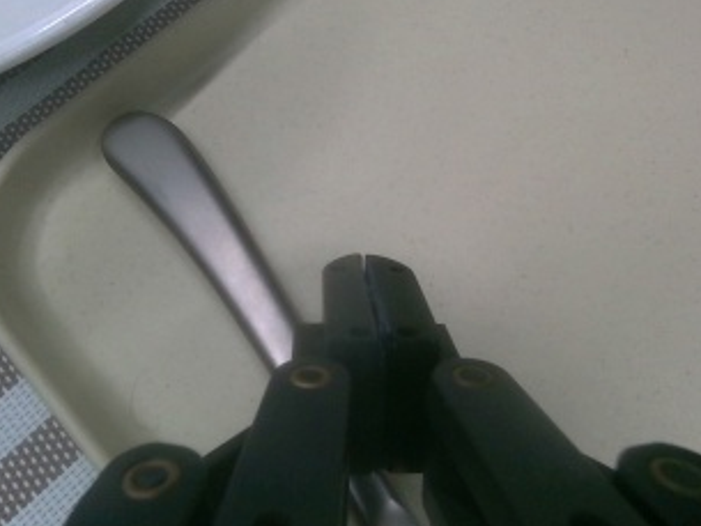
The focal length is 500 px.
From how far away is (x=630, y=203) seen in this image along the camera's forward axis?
12.9 centimetres

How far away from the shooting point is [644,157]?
0.133 metres

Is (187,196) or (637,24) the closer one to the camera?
(187,196)

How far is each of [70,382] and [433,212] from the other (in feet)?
0.299

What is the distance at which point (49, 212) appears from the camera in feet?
0.376

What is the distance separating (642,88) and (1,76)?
171 mm

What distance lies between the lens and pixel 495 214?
0.126m

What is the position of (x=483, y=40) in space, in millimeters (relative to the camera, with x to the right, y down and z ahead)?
(36, -60, 138)

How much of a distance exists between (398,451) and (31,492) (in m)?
0.083

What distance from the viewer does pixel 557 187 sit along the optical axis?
0.129 meters

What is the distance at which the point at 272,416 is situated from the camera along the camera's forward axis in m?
0.063

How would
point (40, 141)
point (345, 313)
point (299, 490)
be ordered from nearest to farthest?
1. point (299, 490)
2. point (345, 313)
3. point (40, 141)

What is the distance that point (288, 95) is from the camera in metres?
0.129

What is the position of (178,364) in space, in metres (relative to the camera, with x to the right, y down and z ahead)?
(-0.039, 0.023, 0.110)

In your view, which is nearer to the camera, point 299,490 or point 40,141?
point 299,490

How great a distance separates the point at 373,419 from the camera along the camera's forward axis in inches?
3.04

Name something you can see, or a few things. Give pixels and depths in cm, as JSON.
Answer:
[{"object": "beige tray", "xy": [10, 276], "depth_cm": 10.6}, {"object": "metal utensil handle", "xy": [196, 221], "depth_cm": 11.7}]

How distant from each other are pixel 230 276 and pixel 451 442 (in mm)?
68
